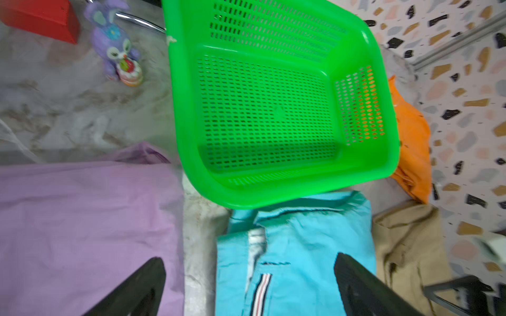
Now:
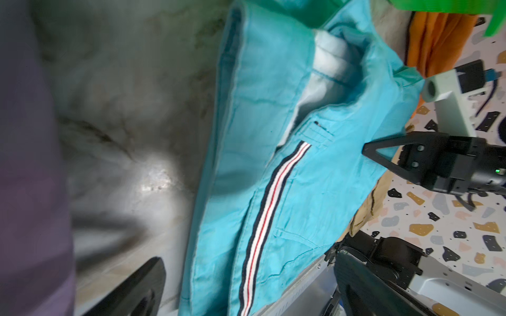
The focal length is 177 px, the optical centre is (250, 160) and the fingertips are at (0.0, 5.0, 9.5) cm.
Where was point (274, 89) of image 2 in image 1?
[234, 258]
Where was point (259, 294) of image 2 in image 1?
out of view
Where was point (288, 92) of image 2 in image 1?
[241, 257]
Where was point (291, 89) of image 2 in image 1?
[241, 255]
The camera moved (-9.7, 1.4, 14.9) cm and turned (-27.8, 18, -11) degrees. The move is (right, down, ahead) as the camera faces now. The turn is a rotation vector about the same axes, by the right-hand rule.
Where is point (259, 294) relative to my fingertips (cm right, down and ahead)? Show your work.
Match in image 1: out of view, so can't triangulate
Depth ~ 17.1 cm
Right of the camera ~ 0.9 cm
Down from the camera ~ 12.1 cm
From the fingertips = (right, down, depth) - fingertips = (0.9, 12.1, 17.1) - (0.0, 5.0, 9.5) = (0.9, 7.1, 7.6) cm
Between the fingers? no
